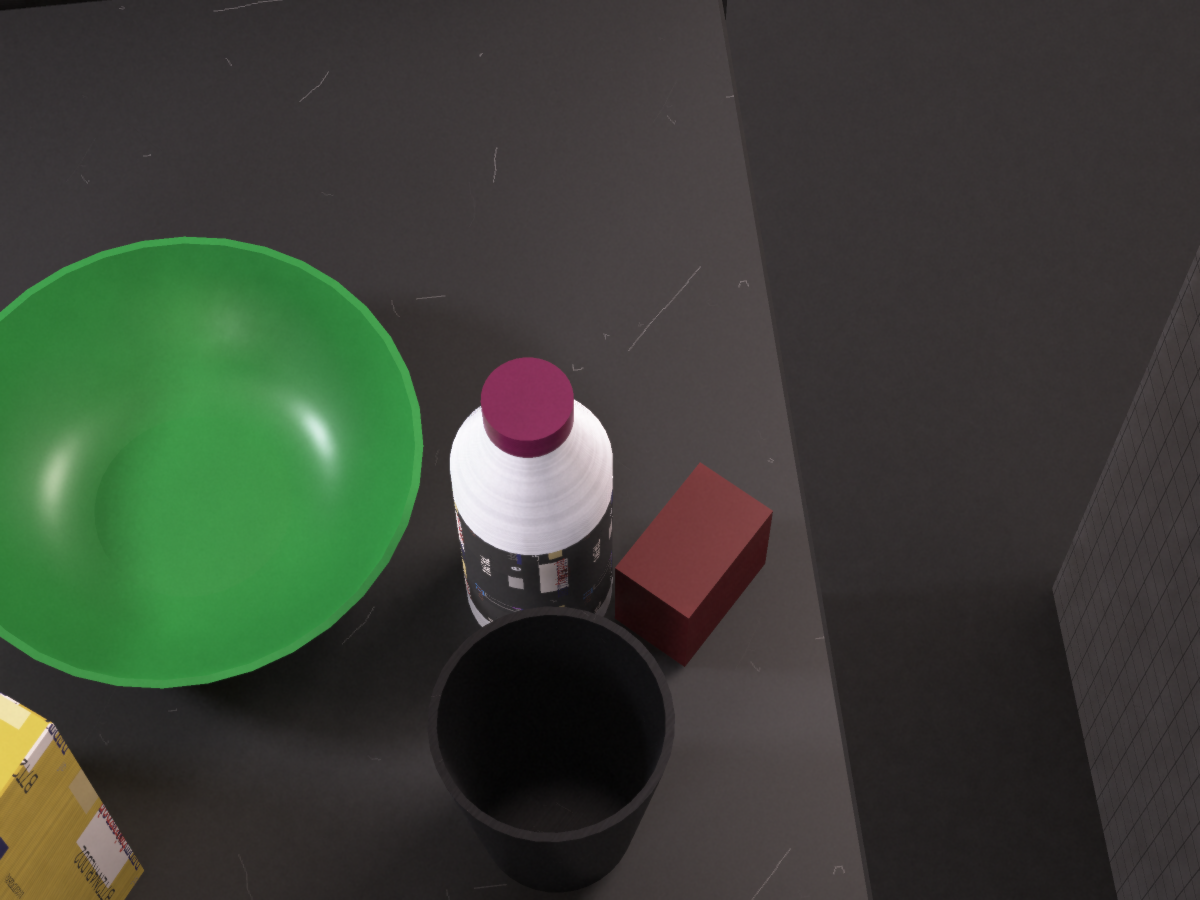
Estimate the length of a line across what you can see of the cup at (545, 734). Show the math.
True size ~ 9.2 cm
Edges: (489, 854), (602, 617)
Apparent size = sqrt((602 - 489)**2 + (854 - 617)**2) = 263 px
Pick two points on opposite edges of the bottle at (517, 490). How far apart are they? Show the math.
True size ~ 5.4 cm
Edges: (453, 496), (612, 483)
Apparent size = sqrt((612 - 453)**2 + (496 - 483)**2) = 160 px
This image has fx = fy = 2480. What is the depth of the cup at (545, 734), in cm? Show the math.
Depth = focal length * true size / apparent size = 2480 * 9.2 / 263 = 86.8 cm
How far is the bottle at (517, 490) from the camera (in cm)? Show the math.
Depth = focal length * true size / apparent size = 2480 * 5.4 / 160 = 83.7 cm
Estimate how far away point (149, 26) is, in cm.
105.1
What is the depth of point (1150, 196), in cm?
200.6
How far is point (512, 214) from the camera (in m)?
1.01
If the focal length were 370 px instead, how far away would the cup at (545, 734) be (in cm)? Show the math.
Depth = focal length * true size / apparent size = 370 * 9.2 / 263 = 12.9 cm
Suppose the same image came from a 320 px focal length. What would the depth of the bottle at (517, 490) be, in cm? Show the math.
Depth = focal length * true size / apparent size = 320 * 5.4 / 160 = 10.8 cm
